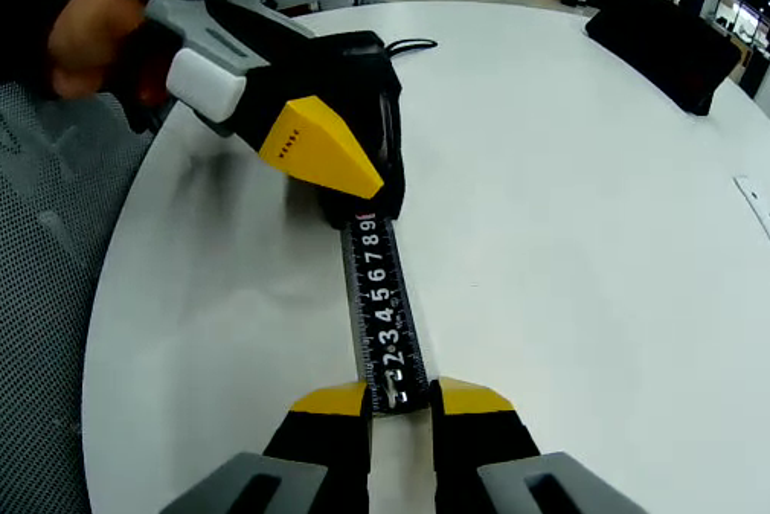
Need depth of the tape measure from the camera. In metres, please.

0.120

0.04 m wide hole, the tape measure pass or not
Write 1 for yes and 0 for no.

1

